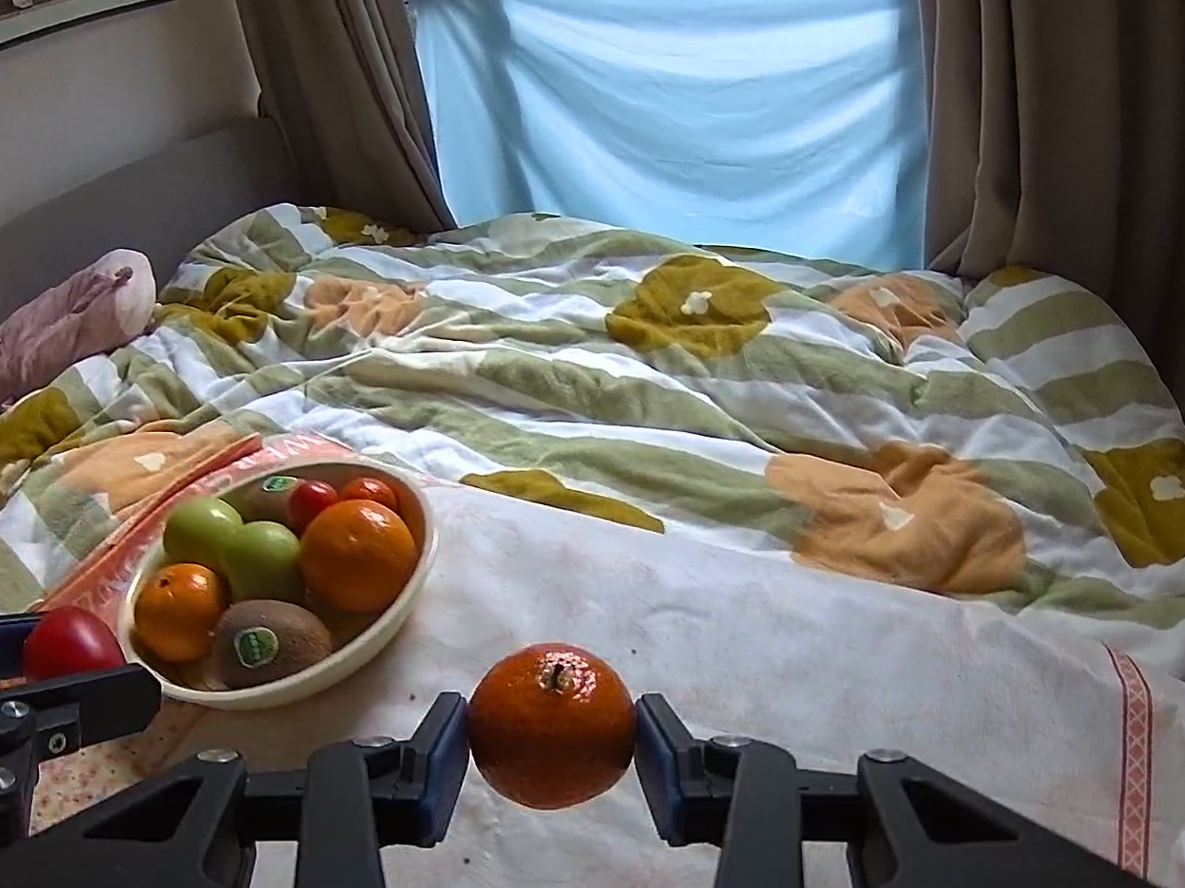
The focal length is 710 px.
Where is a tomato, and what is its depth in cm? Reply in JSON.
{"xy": [69, 645], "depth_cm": 15.0}
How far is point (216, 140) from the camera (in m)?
1.345
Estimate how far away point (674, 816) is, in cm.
9.7
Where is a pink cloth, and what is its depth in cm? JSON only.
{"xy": [60, 328], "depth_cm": 99.1}
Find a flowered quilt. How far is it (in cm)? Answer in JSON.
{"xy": [630, 367], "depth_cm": 90.0}
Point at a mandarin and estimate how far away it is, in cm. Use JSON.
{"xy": [551, 737], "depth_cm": 12.8}
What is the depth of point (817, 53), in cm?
108.2
